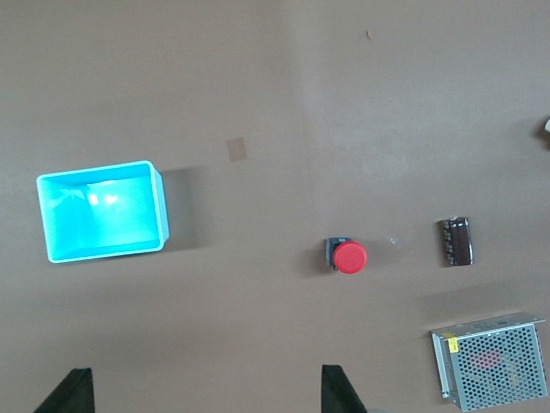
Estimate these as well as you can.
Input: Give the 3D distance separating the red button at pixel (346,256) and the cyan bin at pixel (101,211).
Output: about 0.333 meters
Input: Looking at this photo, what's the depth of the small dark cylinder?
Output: about 0.500 meters
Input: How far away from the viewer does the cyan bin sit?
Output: about 0.538 meters
